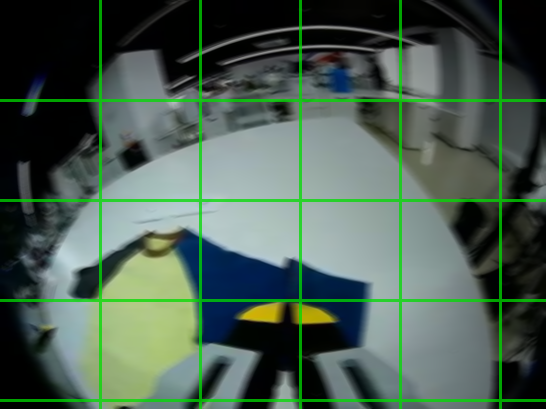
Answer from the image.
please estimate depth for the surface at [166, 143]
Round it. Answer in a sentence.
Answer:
Looking through the camera, the surface at [166, 143] is about 89 inches away.
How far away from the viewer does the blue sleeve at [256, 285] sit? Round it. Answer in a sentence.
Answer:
The range from the camera to the blue sleeve at [256, 285] is 9 inches.
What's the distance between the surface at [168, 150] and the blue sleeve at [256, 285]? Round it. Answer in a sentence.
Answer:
The surface at [168, 150] and the blue sleeve at [256, 285] are 117 inches apart.
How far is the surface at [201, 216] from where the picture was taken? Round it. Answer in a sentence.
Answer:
The surface at [201, 216] appears at a camera distance of 14 inches.
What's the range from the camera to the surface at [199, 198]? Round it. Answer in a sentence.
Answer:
The distance from the camera to the surface at [199, 198] is 16 inches.
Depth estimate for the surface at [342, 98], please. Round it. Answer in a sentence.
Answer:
From where the picture was taken, the surface at [342, 98] is about 66 inches away.
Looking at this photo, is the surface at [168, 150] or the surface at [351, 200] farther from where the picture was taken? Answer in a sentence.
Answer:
Between the surface at [168, 150] and the surface at [351, 200], the more distant from the lens is the surface at [168, 150].
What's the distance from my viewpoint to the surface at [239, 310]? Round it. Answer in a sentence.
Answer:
As far as I can tell, the surface at [239, 310] is 8 inches from the camera.
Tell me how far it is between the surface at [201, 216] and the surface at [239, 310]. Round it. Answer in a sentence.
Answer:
Measured point to point, the surface at [201, 216] and the surface at [239, 310] are 9 inches apart.
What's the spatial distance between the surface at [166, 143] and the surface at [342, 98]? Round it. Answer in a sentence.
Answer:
As the crow flies, the surface at [166, 143] to the surface at [342, 98] is 102 inches.
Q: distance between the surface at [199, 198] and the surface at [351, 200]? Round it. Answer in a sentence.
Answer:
Between the surface at [199, 198] and the surface at [351, 200], the distance is 14 inches.
